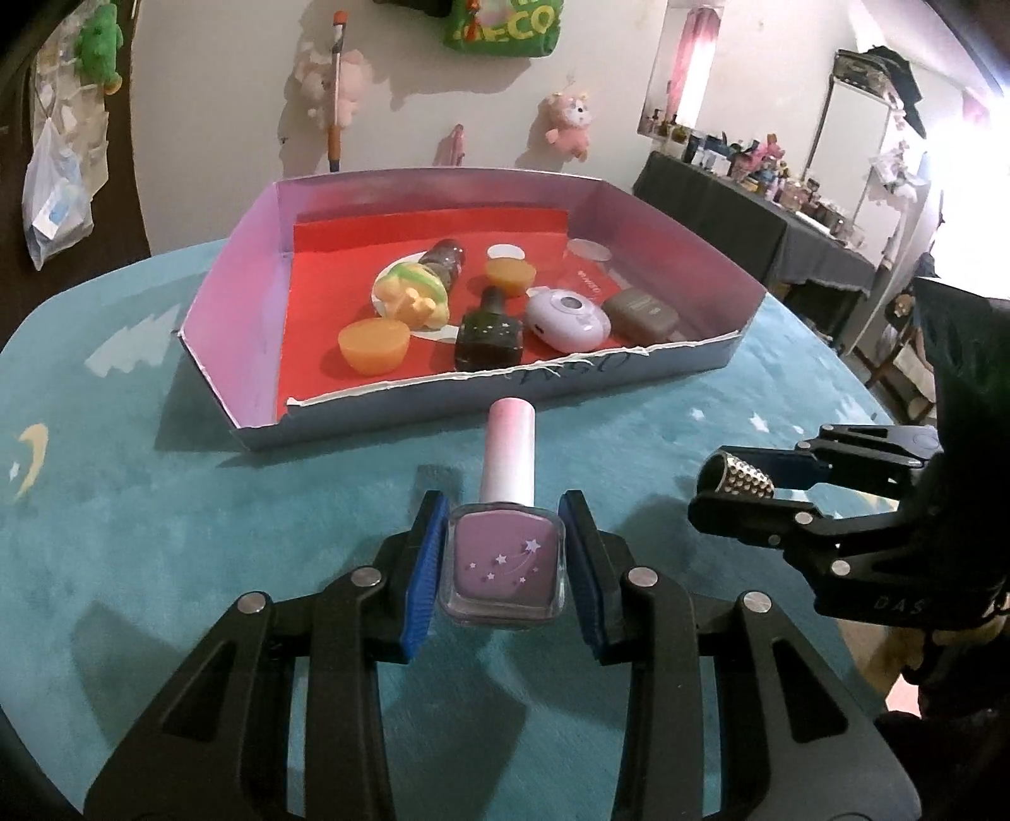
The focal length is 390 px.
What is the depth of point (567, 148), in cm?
106.2
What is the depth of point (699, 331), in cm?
27.8
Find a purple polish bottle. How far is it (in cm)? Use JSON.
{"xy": [503, 557], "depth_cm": 10.0}
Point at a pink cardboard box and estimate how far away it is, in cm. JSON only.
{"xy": [233, 329], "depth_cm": 15.4}
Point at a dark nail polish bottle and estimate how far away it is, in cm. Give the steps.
Pixel: (489, 340)
Endpoints: (459, 328), (521, 328)
Size in pixels = 521 - 459 = 62 px
Real size ≈ 3.3 cm
Distance from the camera = focal length × real size / size in pixels = 390 × 3.3 / 62 = 20.8 cm
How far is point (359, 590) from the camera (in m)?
0.07
